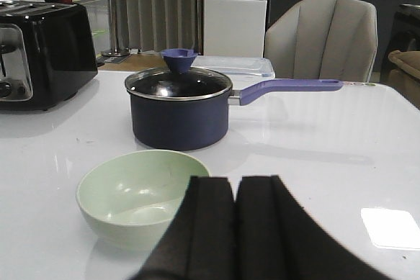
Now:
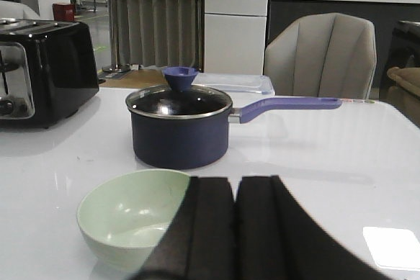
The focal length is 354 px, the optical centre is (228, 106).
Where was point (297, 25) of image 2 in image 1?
[297, 8]
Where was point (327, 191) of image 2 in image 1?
[326, 171]
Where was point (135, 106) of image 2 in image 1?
[133, 88]
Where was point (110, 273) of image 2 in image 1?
[111, 251]
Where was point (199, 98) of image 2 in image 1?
[198, 81]
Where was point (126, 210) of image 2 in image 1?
[126, 190]
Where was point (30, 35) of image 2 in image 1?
[27, 17]
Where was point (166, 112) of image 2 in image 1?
[165, 94]
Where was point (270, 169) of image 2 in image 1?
[270, 150]
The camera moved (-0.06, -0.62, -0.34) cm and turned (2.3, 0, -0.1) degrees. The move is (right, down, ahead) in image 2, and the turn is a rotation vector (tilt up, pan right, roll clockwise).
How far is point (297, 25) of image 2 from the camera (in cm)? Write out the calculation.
Match in image 1: (297, 8)
Lens distortion: small
Without the rotation = (297, 8) rotated by (-2.3, 0, 0.1) degrees = (296, 23)
Parallax in y = 23 − 25 = -2 px, too small to triangulate
Depth ≈ 161.4 cm
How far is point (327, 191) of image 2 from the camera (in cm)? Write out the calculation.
Match in image 1: (326, 171)
Lens distortion: small
Without the rotation = (326, 171) rotated by (-2.3, 0, 0.1) degrees = (327, 186)
Parallax in y = 186 − 191 = -5 px, too small to triangulate
Depth ≈ 50.5 cm
